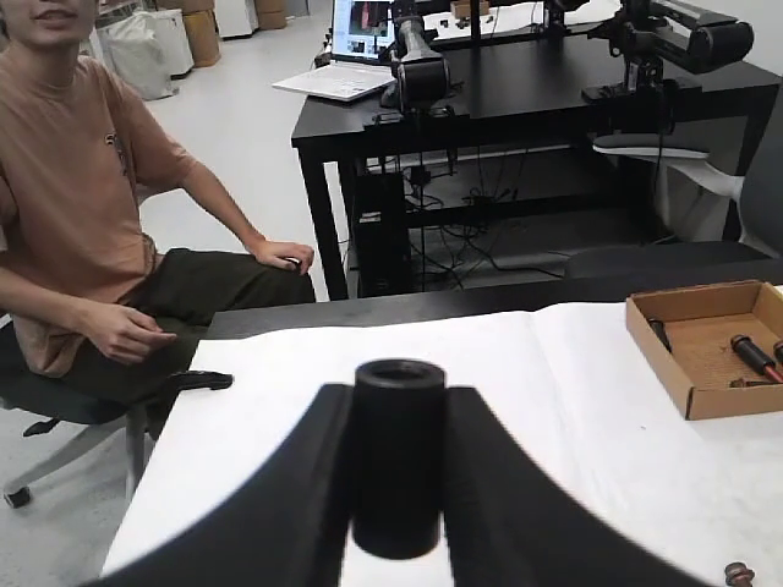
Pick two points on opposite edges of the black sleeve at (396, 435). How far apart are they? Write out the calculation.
Physical span ≈ 3.6 cm
Opposite edges: (391, 559), (400, 360)
Apparent span = √((400 - 391)² + (559 - 360)²) = 199 px
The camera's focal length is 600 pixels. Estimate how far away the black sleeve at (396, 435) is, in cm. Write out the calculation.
Depth = focal length × physical span / apparent span = 600 × 3.6 / 199 = 10.9 cm
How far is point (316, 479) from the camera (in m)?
0.08
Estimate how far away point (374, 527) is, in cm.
10.9
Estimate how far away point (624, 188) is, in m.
2.41
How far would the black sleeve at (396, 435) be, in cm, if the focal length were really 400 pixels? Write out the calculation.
Depth = focal length × physical span / apparent span = 400 × 3.6 / 199 = 7.2 cm
